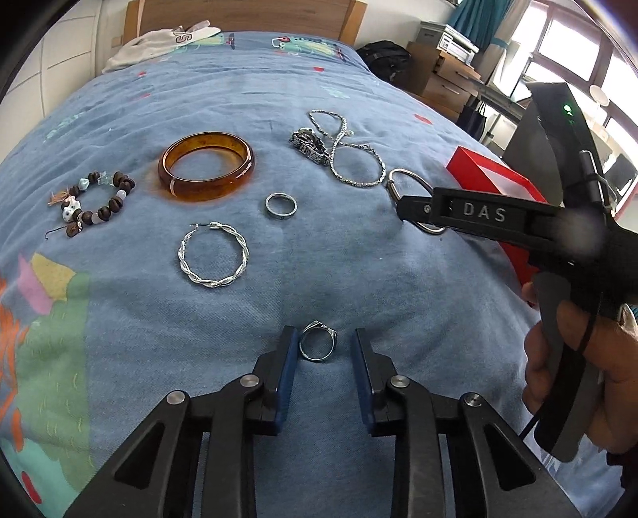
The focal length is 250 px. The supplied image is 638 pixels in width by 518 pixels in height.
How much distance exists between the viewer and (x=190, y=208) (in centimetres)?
13.4

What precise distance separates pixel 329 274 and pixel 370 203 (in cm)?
7.4

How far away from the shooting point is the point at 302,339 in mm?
112

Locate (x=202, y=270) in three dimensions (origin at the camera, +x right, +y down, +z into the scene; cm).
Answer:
(-6.3, -0.1, 11.6)

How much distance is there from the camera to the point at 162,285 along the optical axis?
10.5 cm

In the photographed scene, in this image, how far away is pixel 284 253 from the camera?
135 millimetres

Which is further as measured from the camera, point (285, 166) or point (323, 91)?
point (323, 91)

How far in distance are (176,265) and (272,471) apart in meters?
0.11

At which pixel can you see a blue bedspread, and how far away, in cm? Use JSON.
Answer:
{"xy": [359, 255], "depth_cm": 14.5}

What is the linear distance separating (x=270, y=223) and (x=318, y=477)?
13.7 cm

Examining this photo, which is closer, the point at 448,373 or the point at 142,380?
the point at 142,380

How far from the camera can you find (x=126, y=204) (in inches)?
4.77

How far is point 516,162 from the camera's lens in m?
0.84

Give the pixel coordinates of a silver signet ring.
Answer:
[318, 346]

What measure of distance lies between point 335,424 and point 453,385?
0.07m

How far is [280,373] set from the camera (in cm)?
8.4

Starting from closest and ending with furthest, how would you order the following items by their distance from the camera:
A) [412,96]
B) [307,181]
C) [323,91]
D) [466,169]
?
[307,181] < [466,169] < [323,91] < [412,96]

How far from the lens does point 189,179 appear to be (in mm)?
147

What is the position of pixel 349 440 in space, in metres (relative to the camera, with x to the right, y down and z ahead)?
(0.011, 0.073, 0.088)
